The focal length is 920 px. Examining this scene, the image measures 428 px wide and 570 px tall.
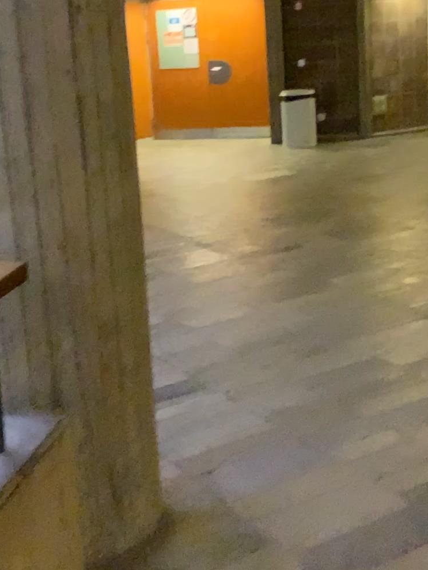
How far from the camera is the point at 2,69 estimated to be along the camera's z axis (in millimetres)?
2273

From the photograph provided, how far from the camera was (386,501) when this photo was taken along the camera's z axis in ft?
9.51

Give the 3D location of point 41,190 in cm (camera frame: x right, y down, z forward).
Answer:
(-44, -24, 237)

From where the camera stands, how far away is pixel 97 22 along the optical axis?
2315mm

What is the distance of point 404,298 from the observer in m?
4.91

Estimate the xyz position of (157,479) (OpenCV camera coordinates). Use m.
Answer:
(-0.18, 0.63, 3.09)

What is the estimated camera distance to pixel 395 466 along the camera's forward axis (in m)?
3.11

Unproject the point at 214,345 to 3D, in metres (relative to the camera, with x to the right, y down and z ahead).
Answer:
(0.00, 0.29, 4.42)

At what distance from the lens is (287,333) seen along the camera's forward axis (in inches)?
178

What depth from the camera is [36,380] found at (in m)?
2.50

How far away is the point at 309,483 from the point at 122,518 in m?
0.67

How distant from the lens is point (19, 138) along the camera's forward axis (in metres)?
2.32

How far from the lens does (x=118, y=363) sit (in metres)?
2.60
